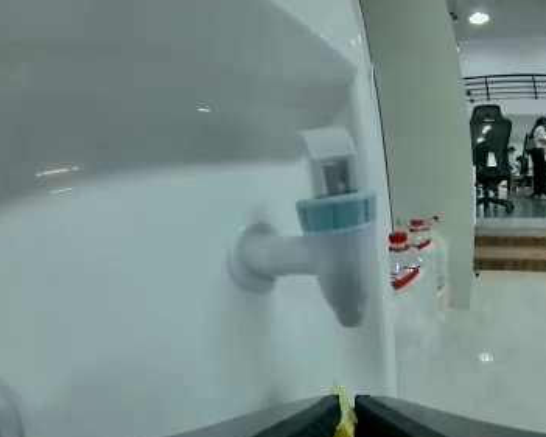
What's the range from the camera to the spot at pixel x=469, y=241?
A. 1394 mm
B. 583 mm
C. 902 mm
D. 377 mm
C
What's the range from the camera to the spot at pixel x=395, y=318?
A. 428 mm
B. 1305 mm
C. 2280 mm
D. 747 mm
A
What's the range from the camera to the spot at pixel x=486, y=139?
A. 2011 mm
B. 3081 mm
A
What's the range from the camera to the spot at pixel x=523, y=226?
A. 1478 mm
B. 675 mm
A
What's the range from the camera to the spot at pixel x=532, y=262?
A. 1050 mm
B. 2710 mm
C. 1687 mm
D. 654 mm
A
